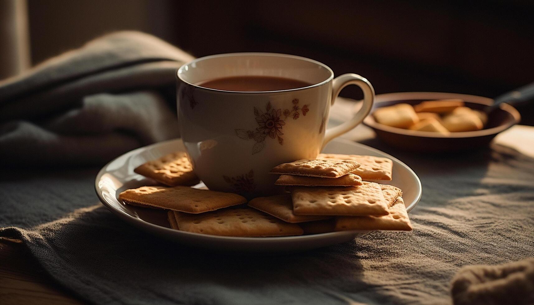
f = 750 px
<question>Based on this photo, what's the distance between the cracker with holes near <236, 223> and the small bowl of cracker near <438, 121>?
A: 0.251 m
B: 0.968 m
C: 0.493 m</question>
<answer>A</answer>
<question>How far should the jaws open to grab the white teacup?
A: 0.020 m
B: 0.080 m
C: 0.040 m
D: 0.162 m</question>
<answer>B</answer>
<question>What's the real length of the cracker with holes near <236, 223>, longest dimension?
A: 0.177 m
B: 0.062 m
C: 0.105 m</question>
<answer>B</answer>
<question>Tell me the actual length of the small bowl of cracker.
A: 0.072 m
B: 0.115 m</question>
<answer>B</answer>
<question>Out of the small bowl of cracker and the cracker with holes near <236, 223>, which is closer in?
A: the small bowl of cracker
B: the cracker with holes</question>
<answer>B</answer>
